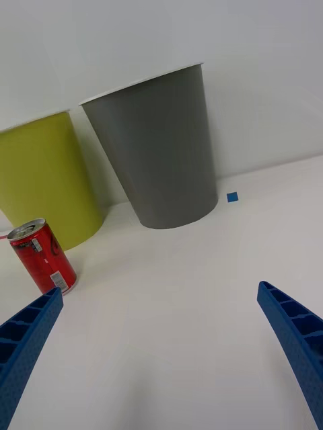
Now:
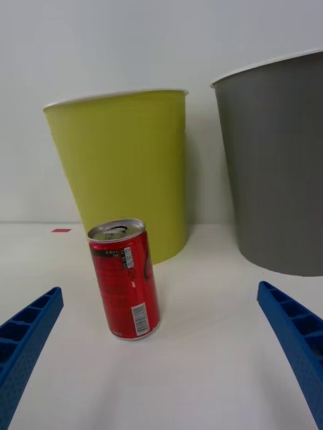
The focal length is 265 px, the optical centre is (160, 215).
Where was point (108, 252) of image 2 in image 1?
[21, 244]
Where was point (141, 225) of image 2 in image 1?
[44, 221]
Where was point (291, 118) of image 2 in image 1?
[130, 128]
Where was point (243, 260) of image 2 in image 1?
[140, 226]
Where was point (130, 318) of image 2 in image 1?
[51, 282]
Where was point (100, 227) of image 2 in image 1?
[17, 229]
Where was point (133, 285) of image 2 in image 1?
[46, 261]
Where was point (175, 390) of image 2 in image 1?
[83, 314]
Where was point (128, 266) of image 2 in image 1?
[38, 250]
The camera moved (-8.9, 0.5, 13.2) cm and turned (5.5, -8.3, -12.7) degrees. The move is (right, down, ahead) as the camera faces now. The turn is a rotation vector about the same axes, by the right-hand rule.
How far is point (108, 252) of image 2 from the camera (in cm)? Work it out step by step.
In image 1: (21, 244)
Lens distortion: small
Corrected for the turn = (21, 244) rotated by (-5.5, 8.3, 12.7) degrees = (60, 242)
Shift in x = 60 − 108 = -48 px
Pixels from centre = 60 − 160 = -100 px
Depth = (focal length × move right − pixels from centre × move ahead) / shift = (265 × (-8.9) − (-100) × 13.2) / (-48) = (-2358.5 − (-1320)) / (-48) = -1038.5 / (-48) = 21.6 cm
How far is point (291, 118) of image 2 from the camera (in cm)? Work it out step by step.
In image 1: (130, 128)
Lens distortion: small
Corrected for the turn = (130, 128) rotated by (-5.5, 8.3, 12.7) degrees = (185, 155)
Shift in x = 185 − 291 = -106 px
Pixels from centre = 185 − 160 = 25 px
Depth = (focal length × move right − pixels from centre × move ahead) / shift = (265 × (-8.9) − 25 × 13.2) / (-106) = (-2358.5 − 330) / (-106) = -2688.5 / (-106) = 25.4 cm
